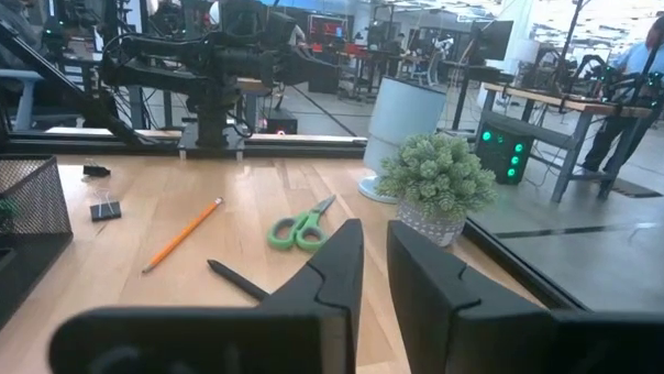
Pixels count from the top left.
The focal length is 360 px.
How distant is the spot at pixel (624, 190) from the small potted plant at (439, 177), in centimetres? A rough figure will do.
approx. 378 centimetres
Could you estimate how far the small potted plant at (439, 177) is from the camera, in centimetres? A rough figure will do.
approx. 43 centimetres
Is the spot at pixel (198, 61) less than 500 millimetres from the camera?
no
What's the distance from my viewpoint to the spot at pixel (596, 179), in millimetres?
approx. 3217 millimetres
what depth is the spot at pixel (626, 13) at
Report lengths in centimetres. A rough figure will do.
approx. 321 centimetres
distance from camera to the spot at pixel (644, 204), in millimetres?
approx. 2921 millimetres
